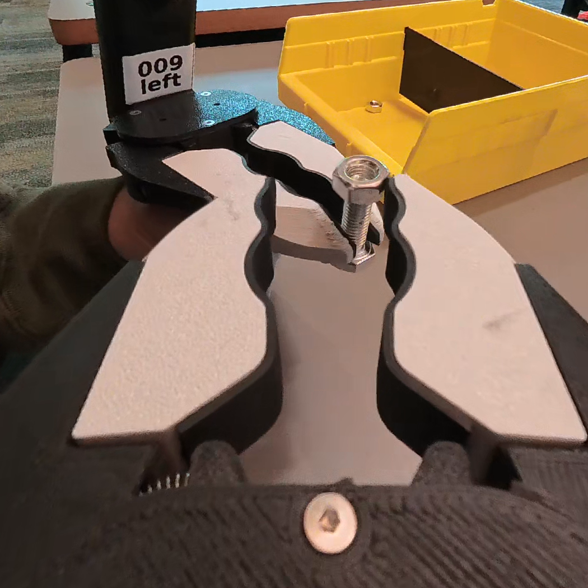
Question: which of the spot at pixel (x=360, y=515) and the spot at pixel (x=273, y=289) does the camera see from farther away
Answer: The spot at pixel (x=273, y=289)

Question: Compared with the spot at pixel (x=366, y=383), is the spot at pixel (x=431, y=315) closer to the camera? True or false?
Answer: True

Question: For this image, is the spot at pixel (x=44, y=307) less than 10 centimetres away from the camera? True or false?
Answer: False

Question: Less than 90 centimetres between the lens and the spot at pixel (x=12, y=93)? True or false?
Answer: False

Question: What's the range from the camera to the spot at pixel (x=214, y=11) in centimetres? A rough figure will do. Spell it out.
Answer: Fifty-eight centimetres

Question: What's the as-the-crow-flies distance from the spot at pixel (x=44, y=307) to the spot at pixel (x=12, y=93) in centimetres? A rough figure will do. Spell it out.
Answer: Two hundred thirty-four centimetres

